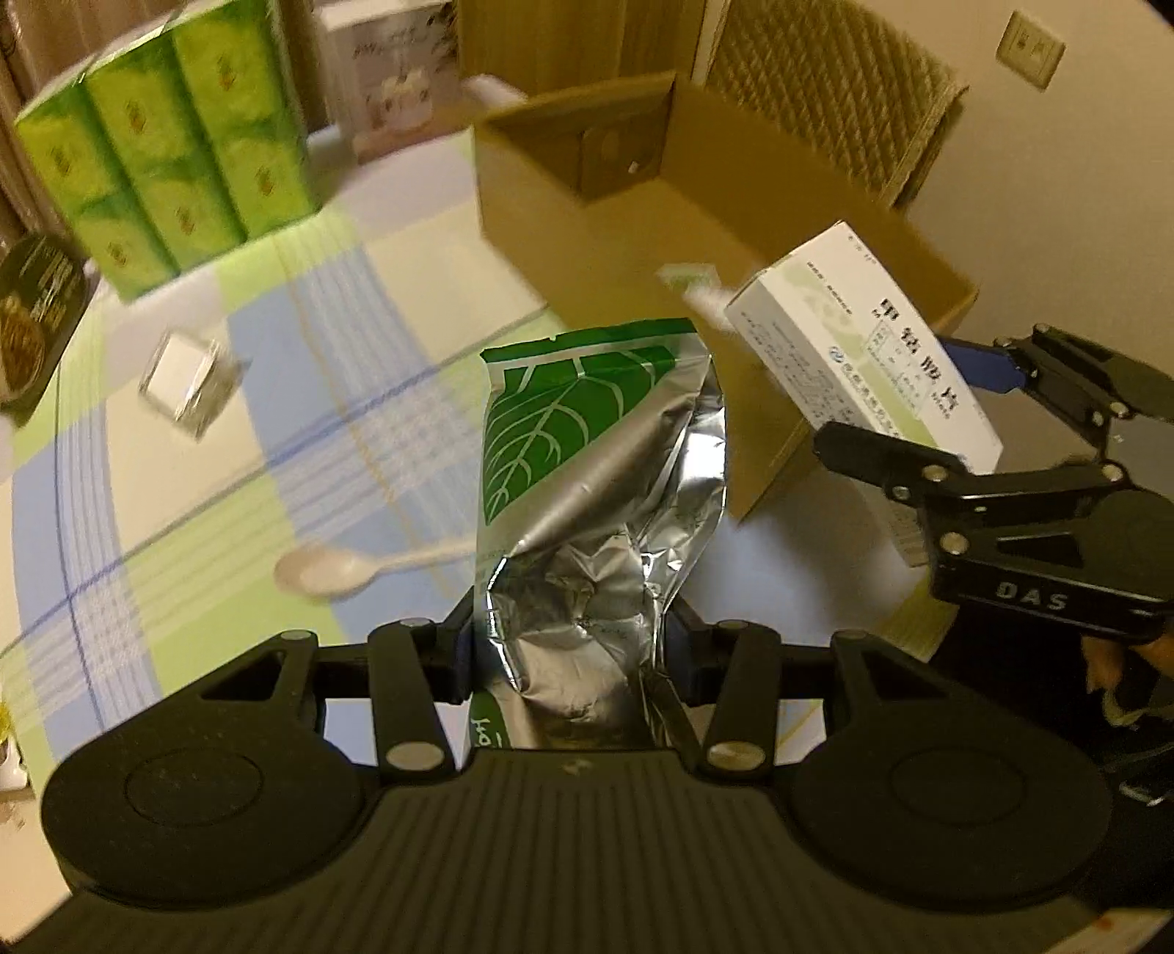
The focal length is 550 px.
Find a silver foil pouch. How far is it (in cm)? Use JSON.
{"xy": [605, 425], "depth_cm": 13.1}
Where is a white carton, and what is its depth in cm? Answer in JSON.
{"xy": [825, 316], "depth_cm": 16.5}
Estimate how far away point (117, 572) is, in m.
0.30
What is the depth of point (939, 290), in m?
0.32
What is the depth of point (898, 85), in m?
0.52
